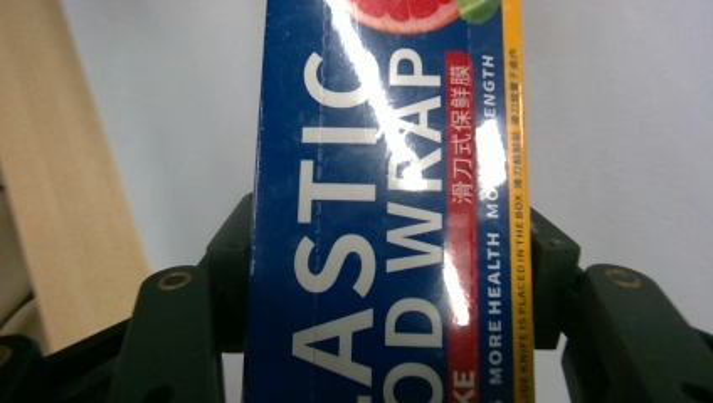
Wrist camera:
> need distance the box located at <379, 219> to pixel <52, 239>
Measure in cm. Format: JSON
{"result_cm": 20.5}
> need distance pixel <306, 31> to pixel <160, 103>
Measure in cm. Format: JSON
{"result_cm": 13.9}
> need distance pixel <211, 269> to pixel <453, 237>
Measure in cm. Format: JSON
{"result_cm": 4.9}
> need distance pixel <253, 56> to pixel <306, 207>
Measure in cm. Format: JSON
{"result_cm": 13.8}
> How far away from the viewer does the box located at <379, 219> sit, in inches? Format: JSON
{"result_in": 2.8}
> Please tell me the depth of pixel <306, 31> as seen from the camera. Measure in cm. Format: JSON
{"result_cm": 7.6}
